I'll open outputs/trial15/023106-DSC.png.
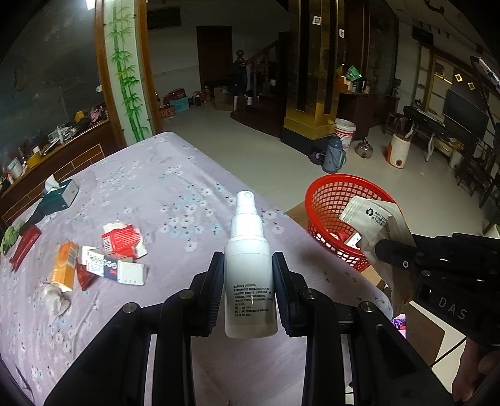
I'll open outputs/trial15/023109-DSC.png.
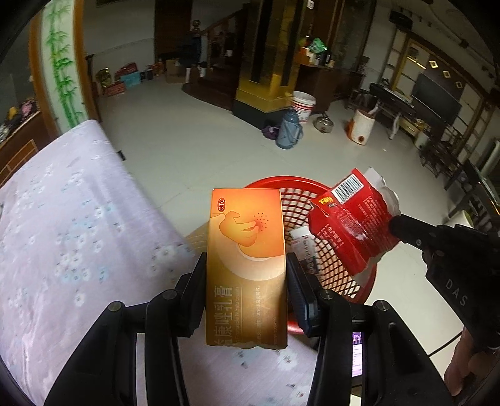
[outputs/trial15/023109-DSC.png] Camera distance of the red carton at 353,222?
Seen from the camera, the red carton at 353,222 lies at a depth of 15.3cm.

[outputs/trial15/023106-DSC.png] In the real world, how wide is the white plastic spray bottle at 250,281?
Measured across, the white plastic spray bottle at 250,281 comes to 2.8cm.

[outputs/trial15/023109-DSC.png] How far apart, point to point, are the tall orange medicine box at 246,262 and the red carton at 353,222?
As the crow flies, the tall orange medicine box at 246,262 to the red carton at 353,222 is 10.7cm.

